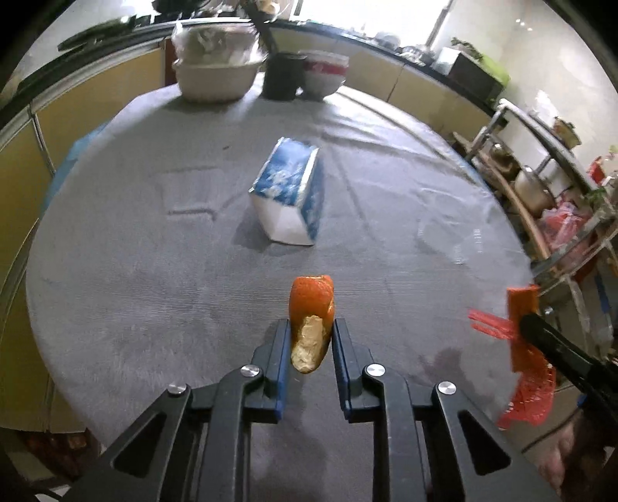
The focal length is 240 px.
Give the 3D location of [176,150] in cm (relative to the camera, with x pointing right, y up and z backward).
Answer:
(-16.9, 14.6, -24.3)

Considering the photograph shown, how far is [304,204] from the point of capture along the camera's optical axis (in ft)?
0.60

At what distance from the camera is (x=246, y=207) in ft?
0.72

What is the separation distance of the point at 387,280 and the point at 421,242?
0.08 m

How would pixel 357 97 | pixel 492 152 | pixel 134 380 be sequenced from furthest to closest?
1. pixel 492 152
2. pixel 357 97
3. pixel 134 380

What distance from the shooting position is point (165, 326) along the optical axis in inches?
5.75

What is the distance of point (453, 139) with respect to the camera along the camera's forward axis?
1.20 m

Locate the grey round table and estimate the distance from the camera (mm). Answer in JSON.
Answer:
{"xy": [155, 270], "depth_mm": 164}

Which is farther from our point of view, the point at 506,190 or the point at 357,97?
the point at 506,190

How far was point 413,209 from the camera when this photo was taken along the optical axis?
290 mm

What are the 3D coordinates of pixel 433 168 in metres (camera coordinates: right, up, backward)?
(0.242, 0.185, -0.386)

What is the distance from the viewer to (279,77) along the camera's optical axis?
0.35 m

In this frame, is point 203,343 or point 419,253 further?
point 419,253

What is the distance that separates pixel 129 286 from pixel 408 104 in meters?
1.64

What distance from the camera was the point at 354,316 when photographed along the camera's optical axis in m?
0.19

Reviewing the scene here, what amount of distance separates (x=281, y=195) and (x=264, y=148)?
0.502 feet

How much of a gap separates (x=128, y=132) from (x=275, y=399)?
409 mm

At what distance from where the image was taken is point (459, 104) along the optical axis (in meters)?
1.04

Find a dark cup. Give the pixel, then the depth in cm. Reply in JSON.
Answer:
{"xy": [282, 79], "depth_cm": 35.3}
